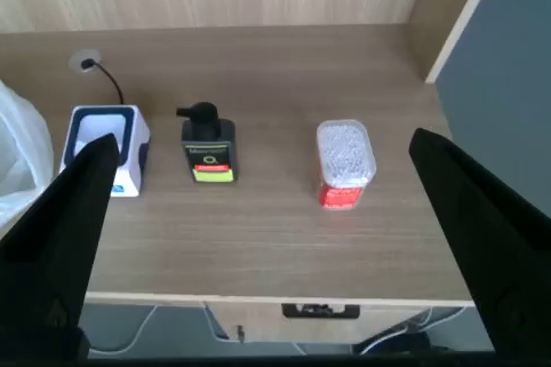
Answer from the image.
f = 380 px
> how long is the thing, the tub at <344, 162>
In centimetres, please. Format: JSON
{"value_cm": 11}
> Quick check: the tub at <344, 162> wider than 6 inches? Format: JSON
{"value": false}
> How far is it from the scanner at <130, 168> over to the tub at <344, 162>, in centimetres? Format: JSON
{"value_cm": 26}
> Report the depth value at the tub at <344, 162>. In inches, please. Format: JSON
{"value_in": 17}
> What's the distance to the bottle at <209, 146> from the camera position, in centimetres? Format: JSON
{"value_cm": 42}
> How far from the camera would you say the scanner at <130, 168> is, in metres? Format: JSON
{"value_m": 0.47}
